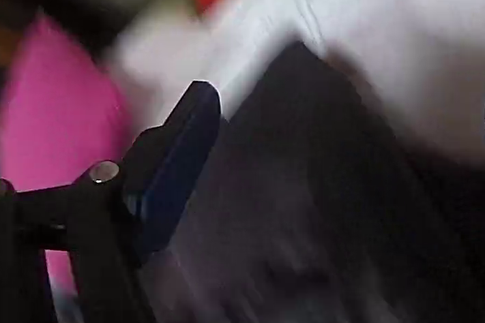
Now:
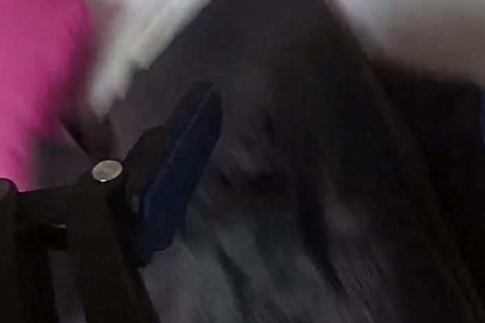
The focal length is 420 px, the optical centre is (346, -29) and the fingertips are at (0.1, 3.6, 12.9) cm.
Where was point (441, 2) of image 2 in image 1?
[473, 79]
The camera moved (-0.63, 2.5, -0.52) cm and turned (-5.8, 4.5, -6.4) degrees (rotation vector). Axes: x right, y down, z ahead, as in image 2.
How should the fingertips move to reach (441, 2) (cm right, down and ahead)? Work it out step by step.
In image 1: (473, 79)
Lens distortion: too large to triangulate
Depth by eye ≈ 22.1 cm
Right of the camera = (x - centre x) × depth / focal length = (441 - 346) × 22.1 / 420 = 5.0 cm
Down from the camera = (y - centre y) × depth / focal length = (2 - (-29)) × 22.1 / 420 = 1.6 cm
Offset = (right, down, depth) - fingertips = (5.0, 1.6, 22.1) - (0.1, 3.6, 12.9) = (4.9, -2.0, 9.2) cm
If I closed now, would that point be between the fingertips? no
